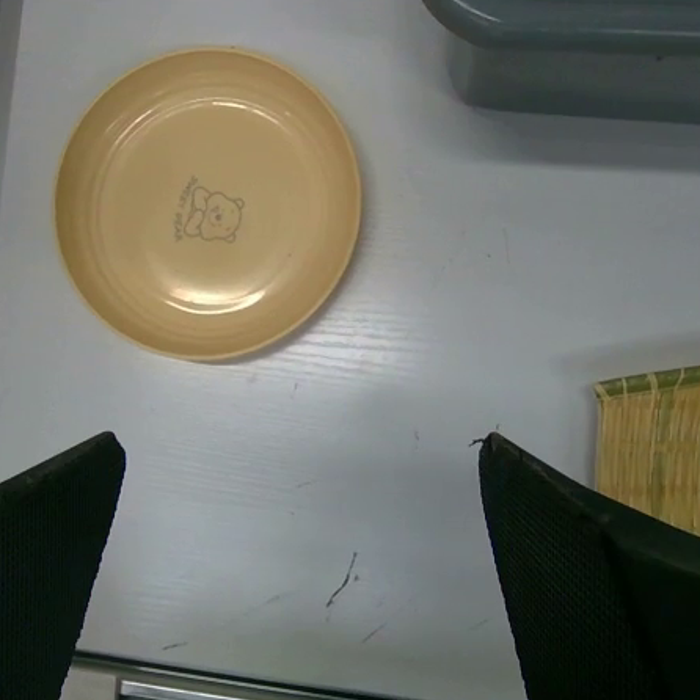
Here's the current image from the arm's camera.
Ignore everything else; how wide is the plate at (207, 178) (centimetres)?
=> 19.8
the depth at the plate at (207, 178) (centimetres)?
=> 40.6
